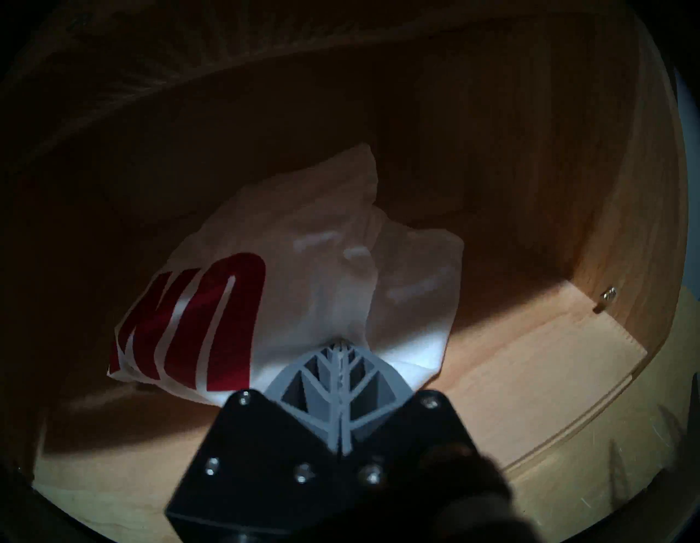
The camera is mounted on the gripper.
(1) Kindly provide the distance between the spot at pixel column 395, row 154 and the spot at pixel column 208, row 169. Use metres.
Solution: Looks like 0.234 m.
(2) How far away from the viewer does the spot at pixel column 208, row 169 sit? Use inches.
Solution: 12.4 in or so.
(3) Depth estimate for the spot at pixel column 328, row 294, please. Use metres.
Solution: Somewhere near 0.120 m.
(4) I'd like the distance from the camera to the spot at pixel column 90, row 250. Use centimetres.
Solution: Approximately 24.9 cm.
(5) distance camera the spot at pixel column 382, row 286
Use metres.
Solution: Close to 0.153 m.
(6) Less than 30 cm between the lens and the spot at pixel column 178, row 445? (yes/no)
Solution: Yes.
